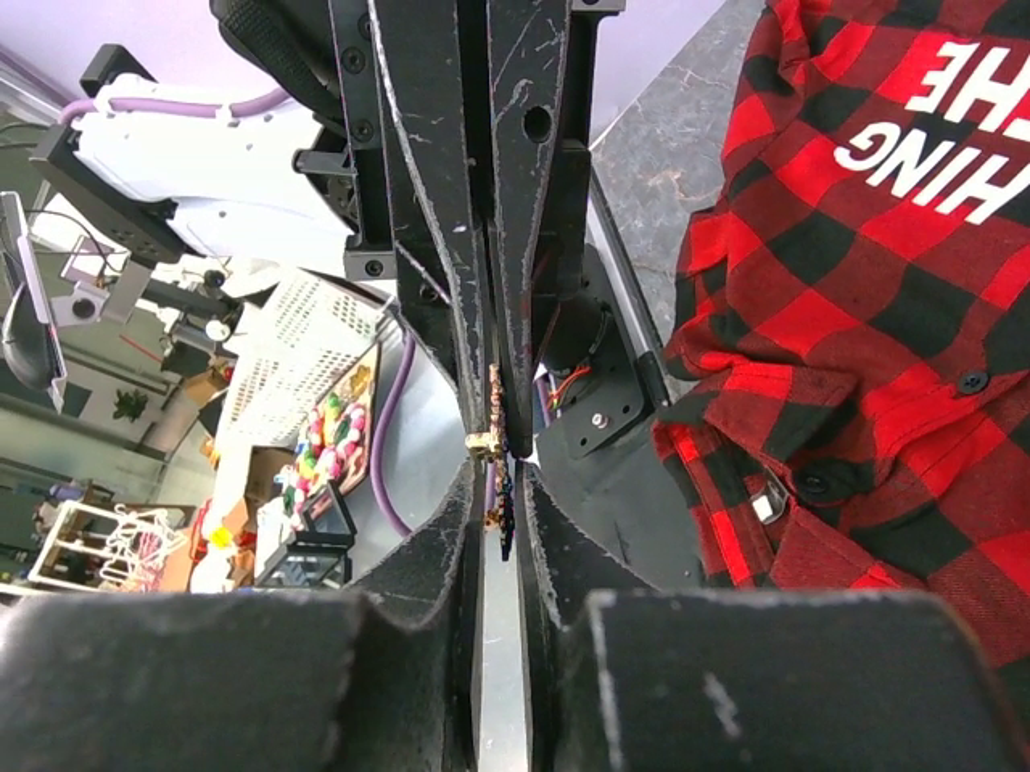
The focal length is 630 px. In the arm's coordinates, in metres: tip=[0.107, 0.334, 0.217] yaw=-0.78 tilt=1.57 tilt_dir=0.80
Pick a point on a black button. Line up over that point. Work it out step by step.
Black button: pixel (974, 381)
Going straight down, the gripper lands at: (867, 646)
Gap right in the image: about 0.080 m
Gap up in the image: about 0.089 m
Image right, in the arm's axes = (cos(yaw), sin(yaw)) = (cos(-0.78), sin(-0.78)) = (0.711, -0.703)
Image up, in the arm's axes = (-sin(yaw), cos(yaw)) = (0.703, 0.711)
Move = gap right * image right + gap up * image up = 0.080 * (0.711, -0.703) + 0.089 * (0.703, 0.711) = (0.119, 0.007) m
New position = tip + move = (0.107, 0.334) + (0.119, 0.007) = (0.226, 0.341) m
Distance to move = sqrt(0.119^2 + 0.007^2) = 0.119 m
Lined up before moving (within 0.02 m)? 0.119 >= 0.02, so no
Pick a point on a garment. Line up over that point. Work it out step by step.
Garment: pixel (853, 333)
Going straight down, the gripper lands at: (867, 646)
Gap right in the image: about 0.048 m (measured parallel to the ground, though from here the point appears left of the landing spot)
Gap up in the image: about 0.136 m
Image right, in the arm's axes = (cos(yaw), sin(yaw)) = (cos(-0.78), sin(-0.78)) = (0.711, -0.703)
Image up, in the arm's axes = (-sin(yaw), cos(yaw)) = (0.703, 0.711)
Move = gap right * image right + gap up * image up = 0.048 * (0.711, -0.703) + 0.136 * (0.703, 0.711) = (0.130, 0.063) m
New position = tip + move = (0.107, 0.334) + (0.130, 0.063) = (0.237, 0.397) m
Distance to move = sqrt(0.130^2 + 0.063^2) = 0.144 m
Lined up before moving (within 0.02 m)? 0.144 >= 0.02, so no
